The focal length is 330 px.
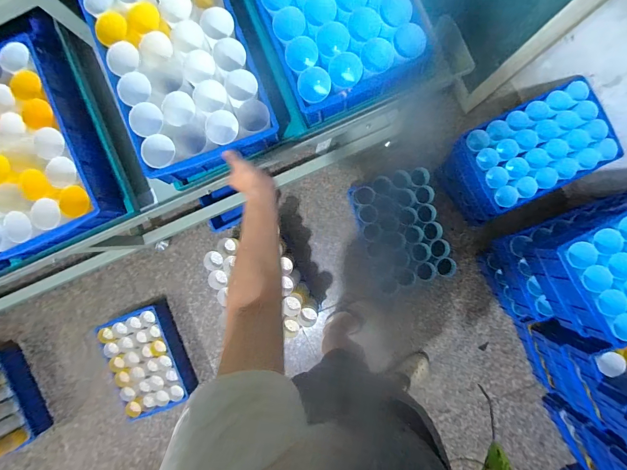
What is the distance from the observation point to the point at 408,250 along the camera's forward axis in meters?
1.08

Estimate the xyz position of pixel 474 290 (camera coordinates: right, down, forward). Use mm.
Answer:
(628, 216, 1276)

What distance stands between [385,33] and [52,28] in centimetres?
71.8

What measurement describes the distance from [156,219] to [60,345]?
2.679 ft

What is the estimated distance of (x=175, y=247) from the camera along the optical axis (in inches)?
54.10

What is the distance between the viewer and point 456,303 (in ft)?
4.22

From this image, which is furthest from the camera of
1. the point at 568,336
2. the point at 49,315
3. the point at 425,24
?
the point at 49,315

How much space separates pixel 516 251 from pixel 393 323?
48.4 cm

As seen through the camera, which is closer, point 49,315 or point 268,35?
point 268,35

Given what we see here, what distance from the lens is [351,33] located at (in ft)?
2.03

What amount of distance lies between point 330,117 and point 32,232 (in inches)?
26.09

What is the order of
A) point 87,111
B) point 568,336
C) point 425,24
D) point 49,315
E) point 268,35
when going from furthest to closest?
point 49,315 → point 425,24 → point 568,336 → point 87,111 → point 268,35

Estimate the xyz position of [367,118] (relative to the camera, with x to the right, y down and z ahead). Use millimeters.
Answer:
(189, -412, 1153)

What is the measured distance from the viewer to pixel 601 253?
754mm

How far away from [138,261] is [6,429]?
90.2cm

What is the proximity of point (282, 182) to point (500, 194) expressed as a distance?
73.1 centimetres

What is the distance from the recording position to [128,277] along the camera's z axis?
1393mm

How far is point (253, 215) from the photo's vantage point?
0.50 metres

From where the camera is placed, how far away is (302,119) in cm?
68.7

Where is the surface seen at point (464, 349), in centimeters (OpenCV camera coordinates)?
(60.0, 45.6, 129.6)

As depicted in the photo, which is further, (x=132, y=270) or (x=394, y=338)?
(x=132, y=270)

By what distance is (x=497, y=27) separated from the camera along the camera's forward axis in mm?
1016
